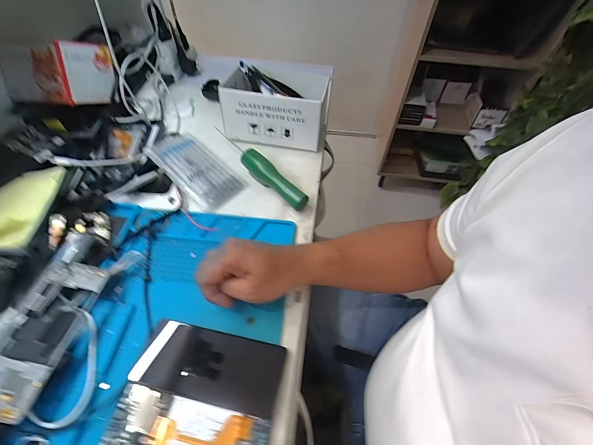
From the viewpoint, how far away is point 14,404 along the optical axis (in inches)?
11.76

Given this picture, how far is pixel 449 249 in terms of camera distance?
377mm

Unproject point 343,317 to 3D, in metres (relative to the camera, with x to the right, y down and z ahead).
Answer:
(0.081, 0.166, 0.539)

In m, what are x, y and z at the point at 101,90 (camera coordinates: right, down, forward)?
(-0.355, -0.240, 0.564)

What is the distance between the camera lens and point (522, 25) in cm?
99.1

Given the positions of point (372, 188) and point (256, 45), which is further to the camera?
point (372, 188)

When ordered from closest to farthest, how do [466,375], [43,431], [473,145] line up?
[466,375] → [43,431] → [473,145]

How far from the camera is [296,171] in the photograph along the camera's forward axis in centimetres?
54.5

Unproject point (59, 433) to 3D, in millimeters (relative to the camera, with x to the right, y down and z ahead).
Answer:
(-233, 208, 304)

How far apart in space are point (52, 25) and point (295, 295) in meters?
0.642

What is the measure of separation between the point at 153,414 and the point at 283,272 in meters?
0.196

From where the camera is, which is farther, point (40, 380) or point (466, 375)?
point (40, 380)

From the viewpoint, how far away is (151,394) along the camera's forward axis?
32.8 centimetres

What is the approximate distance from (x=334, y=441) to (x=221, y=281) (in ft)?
1.797

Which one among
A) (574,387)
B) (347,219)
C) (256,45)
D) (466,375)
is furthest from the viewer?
(347,219)

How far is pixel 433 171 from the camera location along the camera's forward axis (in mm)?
1365

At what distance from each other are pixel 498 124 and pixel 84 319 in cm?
133.0

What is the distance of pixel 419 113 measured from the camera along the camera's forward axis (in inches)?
45.42

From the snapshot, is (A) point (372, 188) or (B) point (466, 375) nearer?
(B) point (466, 375)

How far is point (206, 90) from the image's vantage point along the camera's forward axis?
0.651 meters

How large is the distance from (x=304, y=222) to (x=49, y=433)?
0.373m

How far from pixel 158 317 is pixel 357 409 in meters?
0.341

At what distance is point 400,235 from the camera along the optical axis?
43.1cm
